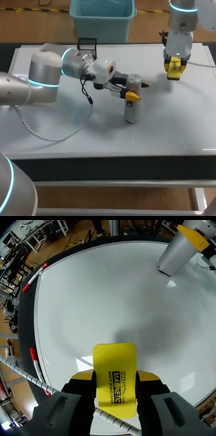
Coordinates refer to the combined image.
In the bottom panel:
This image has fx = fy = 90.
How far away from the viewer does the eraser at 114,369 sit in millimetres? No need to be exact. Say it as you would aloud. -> ninety-seven millimetres
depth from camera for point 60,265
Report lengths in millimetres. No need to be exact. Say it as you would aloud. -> two hundred thirty millimetres
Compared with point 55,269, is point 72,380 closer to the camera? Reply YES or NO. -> YES
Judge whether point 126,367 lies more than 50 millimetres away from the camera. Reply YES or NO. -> YES
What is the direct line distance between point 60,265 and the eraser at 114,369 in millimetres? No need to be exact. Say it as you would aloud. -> three hundred twenty-six millimetres
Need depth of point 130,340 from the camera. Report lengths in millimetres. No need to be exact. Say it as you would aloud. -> one hundred seventy-six millimetres
